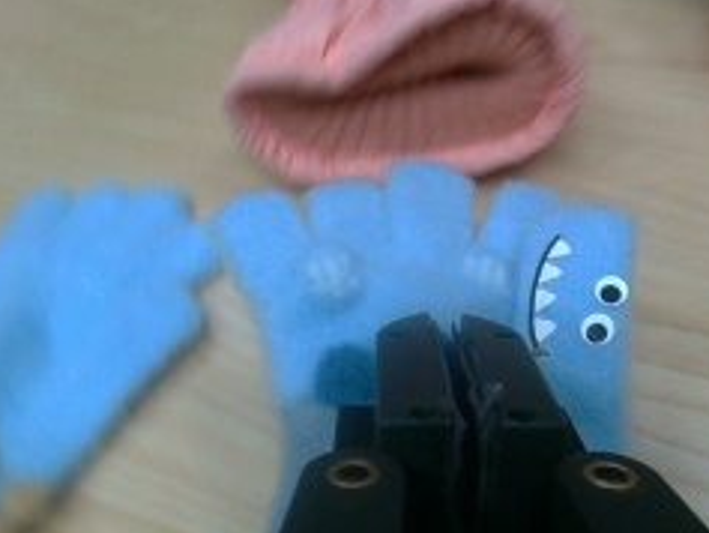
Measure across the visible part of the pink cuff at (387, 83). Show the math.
True size ≈ 9.5 cm
Opposite edges: (228, 83), (581, 83)
Size in pixels = 581 − 228 = 353 px
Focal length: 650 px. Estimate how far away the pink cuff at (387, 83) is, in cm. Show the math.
Distance from the camera = focal length × true size ÷ size in pixels = 650 × 9.5 ÷ 353 = 17.5 cm
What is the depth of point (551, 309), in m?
0.10
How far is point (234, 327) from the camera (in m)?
0.18
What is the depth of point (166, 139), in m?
0.23
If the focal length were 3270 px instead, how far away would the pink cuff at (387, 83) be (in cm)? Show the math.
Distance from the camera = focal length × true size ÷ size in pixels = 3270 × 9.5 ÷ 353 = 88.0 cm
